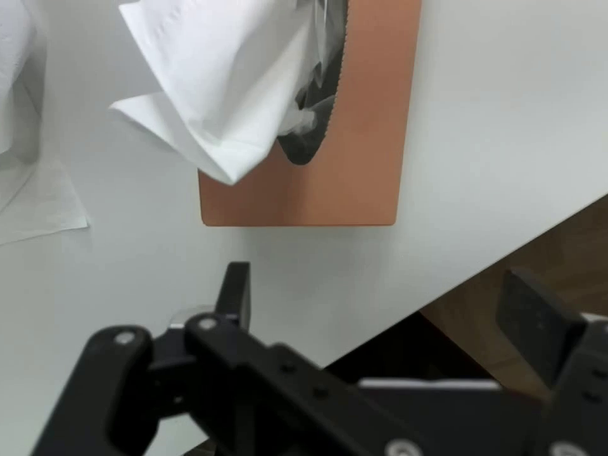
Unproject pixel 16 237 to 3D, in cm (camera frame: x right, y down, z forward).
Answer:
(-25.5, 0.9, 40.5)

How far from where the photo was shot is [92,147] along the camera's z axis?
37.3cm

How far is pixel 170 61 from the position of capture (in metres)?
0.156

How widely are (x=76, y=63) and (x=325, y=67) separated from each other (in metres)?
0.216

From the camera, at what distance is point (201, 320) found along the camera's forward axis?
11.4 cm

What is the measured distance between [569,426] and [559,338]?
0.194 ft

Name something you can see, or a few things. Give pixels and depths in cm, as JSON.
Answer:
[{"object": "tuft", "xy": [230, 82], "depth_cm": 16.4}, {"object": "wooden floor", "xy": [598, 254], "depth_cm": 127.2}]

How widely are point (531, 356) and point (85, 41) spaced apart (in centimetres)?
34.9

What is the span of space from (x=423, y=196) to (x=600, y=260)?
1120 millimetres

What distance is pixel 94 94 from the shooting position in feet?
1.164

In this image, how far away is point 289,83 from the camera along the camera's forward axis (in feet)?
0.623

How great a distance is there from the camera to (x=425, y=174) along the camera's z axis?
0.400m

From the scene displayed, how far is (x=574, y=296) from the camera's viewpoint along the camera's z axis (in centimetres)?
132.5

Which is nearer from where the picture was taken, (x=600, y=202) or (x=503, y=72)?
(x=503, y=72)

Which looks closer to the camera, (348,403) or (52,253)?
(348,403)

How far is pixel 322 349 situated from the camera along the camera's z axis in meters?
0.481

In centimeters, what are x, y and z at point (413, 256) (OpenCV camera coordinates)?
(10.1, 2.6, 43.5)
